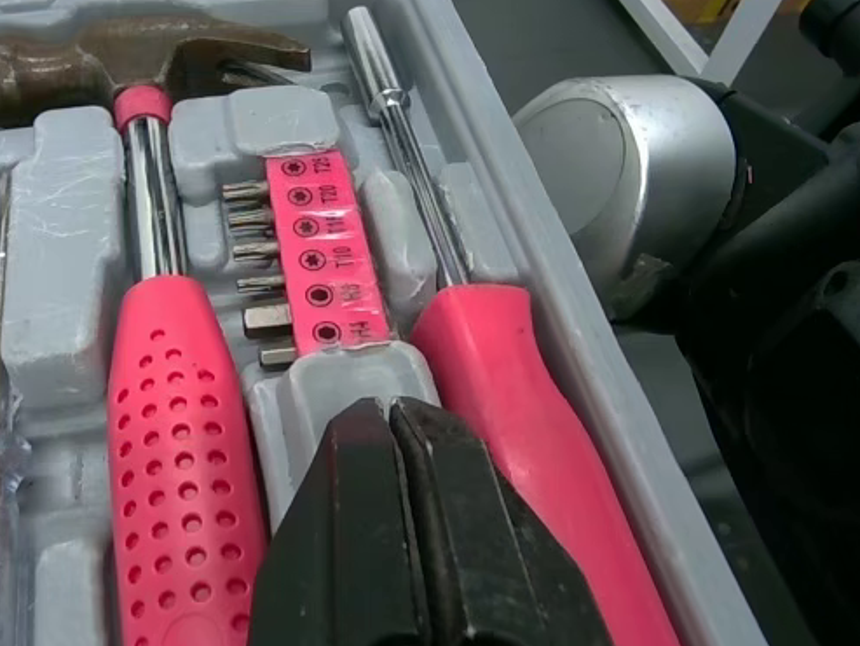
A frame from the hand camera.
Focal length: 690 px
Tell me which of the hammer and the pink bit holder sits nearer to the lens.
the hammer
